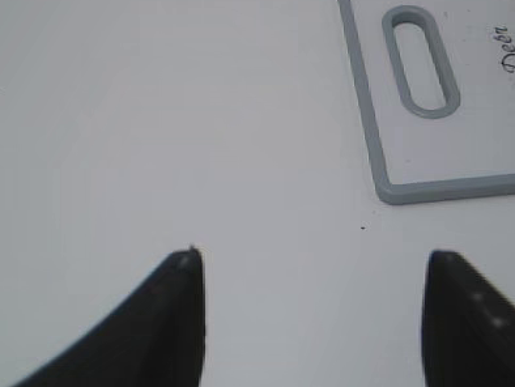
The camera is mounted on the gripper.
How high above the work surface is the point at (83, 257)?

around 0.000 metres

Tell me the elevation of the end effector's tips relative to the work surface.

around 0.220 metres

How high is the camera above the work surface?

around 0.334 metres

